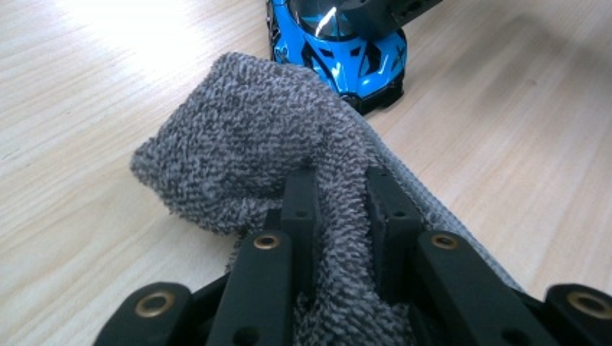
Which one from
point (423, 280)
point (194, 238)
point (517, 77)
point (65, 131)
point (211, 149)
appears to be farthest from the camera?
point (517, 77)

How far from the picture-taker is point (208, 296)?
0.06m

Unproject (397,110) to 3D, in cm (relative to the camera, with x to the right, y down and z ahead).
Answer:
(4.7, -3.3, 16.2)

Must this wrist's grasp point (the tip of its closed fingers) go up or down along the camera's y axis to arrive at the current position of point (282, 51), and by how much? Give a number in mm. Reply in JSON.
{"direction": "up", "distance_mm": 64}

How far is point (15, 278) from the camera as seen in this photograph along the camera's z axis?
0.363 feet

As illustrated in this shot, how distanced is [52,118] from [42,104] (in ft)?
0.04

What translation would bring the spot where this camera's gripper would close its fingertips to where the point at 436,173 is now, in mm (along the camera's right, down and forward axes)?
(50, -7, 30)

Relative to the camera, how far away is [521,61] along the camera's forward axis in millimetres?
188

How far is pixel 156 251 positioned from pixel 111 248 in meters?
0.02

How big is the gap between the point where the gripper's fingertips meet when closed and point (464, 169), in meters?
0.07

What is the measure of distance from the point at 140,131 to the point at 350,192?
0.11 meters

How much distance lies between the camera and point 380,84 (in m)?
0.15

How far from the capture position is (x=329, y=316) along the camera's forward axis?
0.07m

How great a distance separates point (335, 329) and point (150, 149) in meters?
0.07

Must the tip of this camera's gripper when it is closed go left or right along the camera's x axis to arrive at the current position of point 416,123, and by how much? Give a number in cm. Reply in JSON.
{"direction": "right", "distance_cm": 4.6}

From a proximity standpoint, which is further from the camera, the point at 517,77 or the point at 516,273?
the point at 517,77

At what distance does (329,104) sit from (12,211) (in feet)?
0.43

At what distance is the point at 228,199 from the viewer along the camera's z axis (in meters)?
0.09

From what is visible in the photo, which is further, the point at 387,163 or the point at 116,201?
the point at 116,201

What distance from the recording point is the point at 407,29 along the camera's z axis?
0.20 m

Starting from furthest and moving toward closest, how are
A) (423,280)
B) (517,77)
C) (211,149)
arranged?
1. (517,77)
2. (211,149)
3. (423,280)

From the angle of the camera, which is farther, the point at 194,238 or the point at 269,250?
the point at 194,238

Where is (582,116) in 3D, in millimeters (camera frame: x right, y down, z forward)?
(149, -31, 168)

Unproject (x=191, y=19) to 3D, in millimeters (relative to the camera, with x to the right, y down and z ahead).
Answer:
(-70, -94, 189)

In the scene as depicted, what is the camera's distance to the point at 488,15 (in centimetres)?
21.0

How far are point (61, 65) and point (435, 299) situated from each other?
203 mm

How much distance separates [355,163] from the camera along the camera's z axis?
0.278 feet
